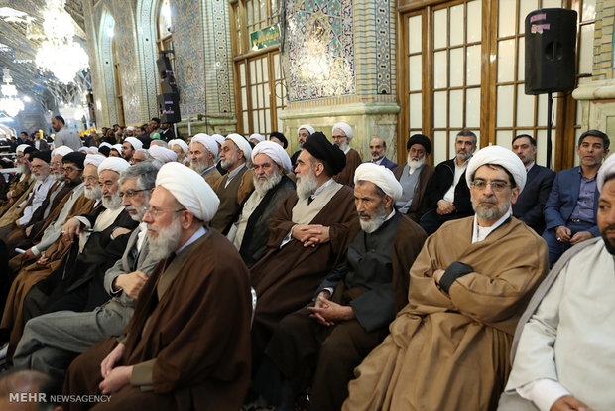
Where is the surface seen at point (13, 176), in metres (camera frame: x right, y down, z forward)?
(-5.34, -0.53, 8.12)

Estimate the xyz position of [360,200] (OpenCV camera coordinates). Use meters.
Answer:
(0.29, -0.03, 2.46)

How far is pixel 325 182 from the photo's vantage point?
316 centimetres

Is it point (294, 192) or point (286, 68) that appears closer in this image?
point (294, 192)

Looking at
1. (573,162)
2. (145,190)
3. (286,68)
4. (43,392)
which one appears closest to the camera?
(43,392)

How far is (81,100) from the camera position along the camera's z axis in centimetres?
2800

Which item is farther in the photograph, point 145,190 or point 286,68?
point 286,68

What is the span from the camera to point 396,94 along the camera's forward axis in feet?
19.7

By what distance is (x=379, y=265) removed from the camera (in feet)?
7.70

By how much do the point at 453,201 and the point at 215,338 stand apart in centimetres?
288

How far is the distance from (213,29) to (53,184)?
524 centimetres

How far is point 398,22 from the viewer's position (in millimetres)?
5773

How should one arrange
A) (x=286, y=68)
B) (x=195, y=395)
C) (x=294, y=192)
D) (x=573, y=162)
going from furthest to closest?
(x=286, y=68)
(x=573, y=162)
(x=294, y=192)
(x=195, y=395)

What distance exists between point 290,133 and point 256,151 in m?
3.67

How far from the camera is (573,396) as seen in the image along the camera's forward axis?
4.76 feet

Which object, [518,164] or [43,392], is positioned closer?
[43,392]

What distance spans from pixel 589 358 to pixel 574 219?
2.07 m

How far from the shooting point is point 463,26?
5203 mm

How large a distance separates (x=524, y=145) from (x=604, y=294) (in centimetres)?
250

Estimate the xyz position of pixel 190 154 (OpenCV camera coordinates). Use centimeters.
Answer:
(-129, -57, 497)

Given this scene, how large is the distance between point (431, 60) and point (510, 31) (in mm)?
1014

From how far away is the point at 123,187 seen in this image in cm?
272

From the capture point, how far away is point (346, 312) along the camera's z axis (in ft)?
7.42
